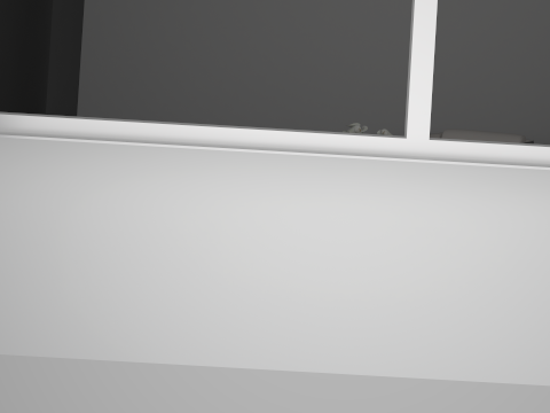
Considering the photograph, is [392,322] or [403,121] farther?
[403,121]

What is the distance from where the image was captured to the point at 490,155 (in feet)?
11.5

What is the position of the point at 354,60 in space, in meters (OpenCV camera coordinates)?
(0.72, -1.32, 9.10)

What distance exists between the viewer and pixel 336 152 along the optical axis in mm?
3520

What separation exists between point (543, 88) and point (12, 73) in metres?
6.18

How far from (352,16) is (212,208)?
5.49 metres

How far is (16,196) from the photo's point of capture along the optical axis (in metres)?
3.95

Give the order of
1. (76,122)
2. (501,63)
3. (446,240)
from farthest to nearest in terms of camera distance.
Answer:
(501,63), (446,240), (76,122)

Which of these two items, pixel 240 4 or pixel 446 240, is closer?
pixel 446 240

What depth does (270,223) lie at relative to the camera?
3911 millimetres

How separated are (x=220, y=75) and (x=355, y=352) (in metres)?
5.57

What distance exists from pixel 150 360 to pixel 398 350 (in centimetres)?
94

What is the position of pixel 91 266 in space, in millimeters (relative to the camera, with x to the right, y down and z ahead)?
(-695, 221, 3973)

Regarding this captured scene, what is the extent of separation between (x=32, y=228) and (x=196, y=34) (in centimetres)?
544

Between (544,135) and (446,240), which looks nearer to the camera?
(446,240)

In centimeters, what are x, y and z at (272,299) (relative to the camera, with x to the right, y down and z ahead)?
(-1, 35, 395)

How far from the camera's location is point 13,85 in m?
11.9

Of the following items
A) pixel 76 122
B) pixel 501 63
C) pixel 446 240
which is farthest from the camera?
pixel 501 63

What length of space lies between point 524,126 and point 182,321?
5.86m

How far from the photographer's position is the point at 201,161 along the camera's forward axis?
3892 millimetres

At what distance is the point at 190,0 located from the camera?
9.11 m

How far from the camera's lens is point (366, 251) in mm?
3907

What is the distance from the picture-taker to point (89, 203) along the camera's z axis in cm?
394
